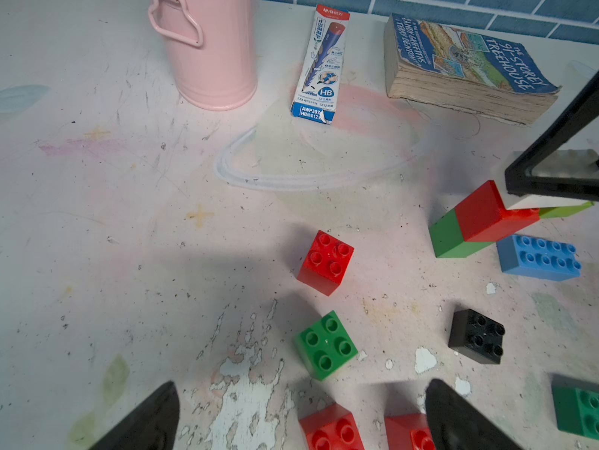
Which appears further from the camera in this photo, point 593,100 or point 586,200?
point 586,200

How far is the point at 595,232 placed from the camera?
28.5 centimetres

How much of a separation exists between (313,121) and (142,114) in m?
0.186

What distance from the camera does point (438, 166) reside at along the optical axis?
0.974ft

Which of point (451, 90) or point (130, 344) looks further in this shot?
point (451, 90)

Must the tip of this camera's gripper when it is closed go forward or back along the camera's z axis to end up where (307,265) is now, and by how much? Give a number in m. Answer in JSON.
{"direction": "forward", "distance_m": 0.098}

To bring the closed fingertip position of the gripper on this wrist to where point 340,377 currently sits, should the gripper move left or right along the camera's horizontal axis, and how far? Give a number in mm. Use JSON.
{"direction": "right", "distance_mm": 32}

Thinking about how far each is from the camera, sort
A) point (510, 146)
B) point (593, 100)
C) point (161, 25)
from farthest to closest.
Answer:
1. point (510, 146)
2. point (161, 25)
3. point (593, 100)

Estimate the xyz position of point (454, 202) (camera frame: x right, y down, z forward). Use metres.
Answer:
(0.170, -0.022, 0.278)

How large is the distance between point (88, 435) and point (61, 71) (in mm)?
344

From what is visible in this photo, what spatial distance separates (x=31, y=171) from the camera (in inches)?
9.52

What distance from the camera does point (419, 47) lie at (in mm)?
330

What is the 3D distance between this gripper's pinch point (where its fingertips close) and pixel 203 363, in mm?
131

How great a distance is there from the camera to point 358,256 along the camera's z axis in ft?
0.785

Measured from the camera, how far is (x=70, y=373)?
0.587 ft

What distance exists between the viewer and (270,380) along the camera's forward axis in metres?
0.189

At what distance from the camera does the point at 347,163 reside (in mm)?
284

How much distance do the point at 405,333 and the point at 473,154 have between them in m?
0.229

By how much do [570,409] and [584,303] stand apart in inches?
4.32

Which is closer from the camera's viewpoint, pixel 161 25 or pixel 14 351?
pixel 14 351

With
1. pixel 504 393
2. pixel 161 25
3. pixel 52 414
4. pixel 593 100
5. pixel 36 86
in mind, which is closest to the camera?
pixel 593 100

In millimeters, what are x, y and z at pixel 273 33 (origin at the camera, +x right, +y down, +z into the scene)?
(-36, -242, 360)

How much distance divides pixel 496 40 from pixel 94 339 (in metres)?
0.572

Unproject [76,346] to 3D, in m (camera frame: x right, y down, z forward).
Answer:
(-0.168, 0.085, 0.186)

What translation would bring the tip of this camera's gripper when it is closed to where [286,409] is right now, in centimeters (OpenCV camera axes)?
(-1.1, 7.3, 9.0)

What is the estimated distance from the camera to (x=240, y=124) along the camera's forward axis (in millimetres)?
289

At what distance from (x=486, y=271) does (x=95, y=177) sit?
391 millimetres
